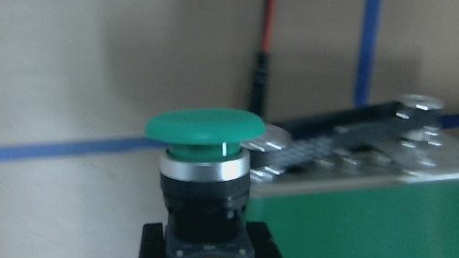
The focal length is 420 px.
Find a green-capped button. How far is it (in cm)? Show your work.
Position in the image: (207, 135)
Endpoints: (147, 135), (258, 135)
Span in pixels = 258 − 147 = 111 px
Actual span ≈ 3.9 cm
Depth = focal length × actual span / span in pixels = 420 × 3.9 / 111 = 14.8 cm
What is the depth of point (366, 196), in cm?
20.5
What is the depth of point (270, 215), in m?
0.201
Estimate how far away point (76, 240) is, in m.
0.278
